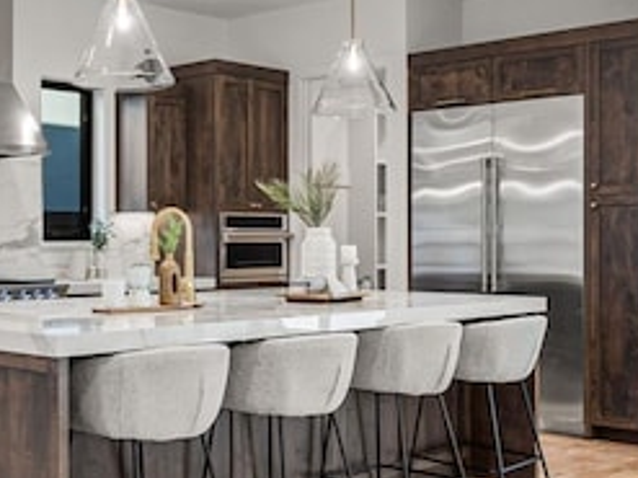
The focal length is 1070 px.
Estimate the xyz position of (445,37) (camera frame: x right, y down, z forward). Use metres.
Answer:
(0.84, -1.38, 7.56)

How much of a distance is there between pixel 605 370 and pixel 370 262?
176 cm

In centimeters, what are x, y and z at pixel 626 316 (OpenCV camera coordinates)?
(166, 43, 628)

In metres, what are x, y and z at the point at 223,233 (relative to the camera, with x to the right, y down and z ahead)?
(-0.65, -0.04, 7.19)

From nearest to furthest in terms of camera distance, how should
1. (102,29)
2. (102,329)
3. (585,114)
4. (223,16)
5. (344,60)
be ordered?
(102,329)
(102,29)
(344,60)
(585,114)
(223,16)

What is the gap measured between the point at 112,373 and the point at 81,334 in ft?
0.48

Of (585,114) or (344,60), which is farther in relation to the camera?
(585,114)

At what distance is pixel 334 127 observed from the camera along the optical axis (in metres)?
7.75

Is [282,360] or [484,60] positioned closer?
[282,360]

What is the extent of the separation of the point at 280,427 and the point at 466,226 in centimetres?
315

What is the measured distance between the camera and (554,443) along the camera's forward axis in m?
6.27

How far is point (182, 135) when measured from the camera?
7.32m

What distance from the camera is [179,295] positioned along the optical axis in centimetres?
399

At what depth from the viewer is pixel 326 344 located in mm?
3539

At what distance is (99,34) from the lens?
3.92 m

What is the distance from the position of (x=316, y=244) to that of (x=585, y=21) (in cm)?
343

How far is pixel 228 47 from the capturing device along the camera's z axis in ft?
26.8

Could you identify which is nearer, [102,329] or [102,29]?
[102,329]

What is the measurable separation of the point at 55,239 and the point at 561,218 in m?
3.11

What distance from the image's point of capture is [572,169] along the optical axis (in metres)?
6.43

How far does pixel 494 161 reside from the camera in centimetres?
671

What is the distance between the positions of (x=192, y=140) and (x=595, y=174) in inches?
102

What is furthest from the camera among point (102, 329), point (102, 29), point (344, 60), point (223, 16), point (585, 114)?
point (223, 16)
